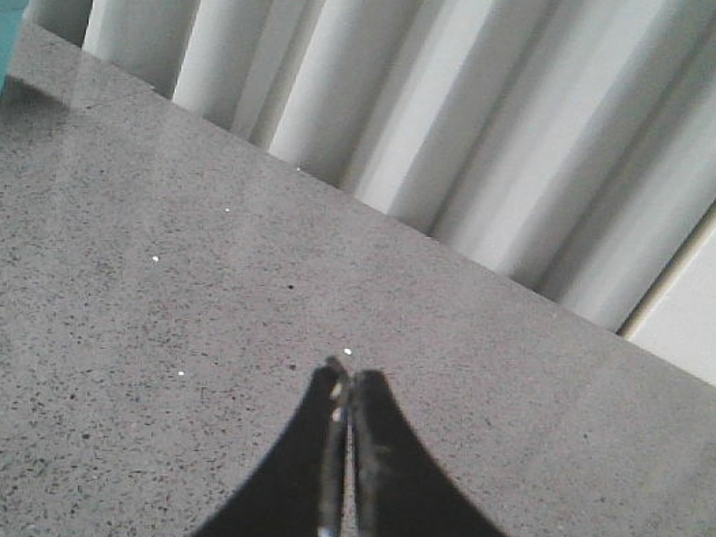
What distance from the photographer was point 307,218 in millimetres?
628

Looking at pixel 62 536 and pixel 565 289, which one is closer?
pixel 62 536

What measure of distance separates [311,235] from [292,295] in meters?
0.104

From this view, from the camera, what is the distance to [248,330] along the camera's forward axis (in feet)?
1.513

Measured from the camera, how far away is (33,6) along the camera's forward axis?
736mm

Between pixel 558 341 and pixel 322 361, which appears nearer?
pixel 322 361

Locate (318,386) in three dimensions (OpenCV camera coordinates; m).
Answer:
(-0.006, 0.018, 0.105)

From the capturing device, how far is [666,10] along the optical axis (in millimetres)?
563

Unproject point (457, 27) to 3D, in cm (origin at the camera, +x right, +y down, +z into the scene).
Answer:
(9.3, -22.5, 61.6)

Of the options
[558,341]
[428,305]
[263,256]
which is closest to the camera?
[263,256]

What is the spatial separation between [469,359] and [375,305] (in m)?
0.087

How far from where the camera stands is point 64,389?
36.2 cm

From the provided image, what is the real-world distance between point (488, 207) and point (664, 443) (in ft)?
0.901

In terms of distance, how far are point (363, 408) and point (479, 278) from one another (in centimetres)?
58.6

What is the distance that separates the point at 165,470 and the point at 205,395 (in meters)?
0.058

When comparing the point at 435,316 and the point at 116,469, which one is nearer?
the point at 116,469

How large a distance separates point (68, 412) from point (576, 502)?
1.050 ft

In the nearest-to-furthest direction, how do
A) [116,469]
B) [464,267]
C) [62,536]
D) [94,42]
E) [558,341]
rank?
[62,536] < [116,469] < [558,341] < [464,267] < [94,42]

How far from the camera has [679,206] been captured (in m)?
0.623

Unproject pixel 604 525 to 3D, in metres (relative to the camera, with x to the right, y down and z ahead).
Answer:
(0.159, 0.165, 0.445)

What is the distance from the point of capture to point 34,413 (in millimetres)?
342

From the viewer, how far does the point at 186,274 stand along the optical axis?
483 mm

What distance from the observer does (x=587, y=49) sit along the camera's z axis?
0.602 m
